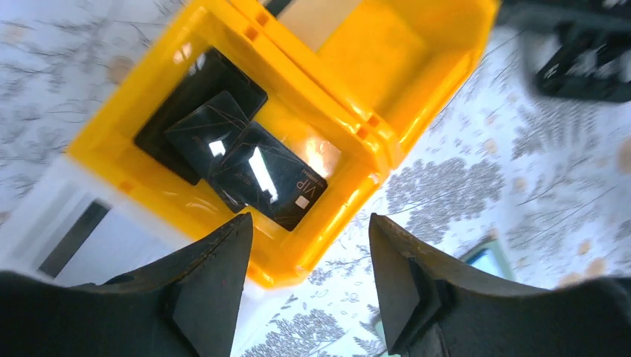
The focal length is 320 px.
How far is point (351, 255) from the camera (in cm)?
30.7
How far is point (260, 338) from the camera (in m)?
0.30
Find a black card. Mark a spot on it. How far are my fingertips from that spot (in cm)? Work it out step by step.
Where the fingertips would meet: at (312, 222), depth ≈ 14.9 cm
Black card: at (263, 175), depth ≈ 25.4 cm
Forward = object depth − fingertip depth = 25.4 − 14.9 = 10.5 cm
Right of the fingertips ≈ -4.0 cm
Down from the fingertips ≈ -2.4 cm
Distance = √(forward² + right² + down²) = √(10.5² + (-4.0)² + (-2.4)²) = 11.5 cm
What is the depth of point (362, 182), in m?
0.24
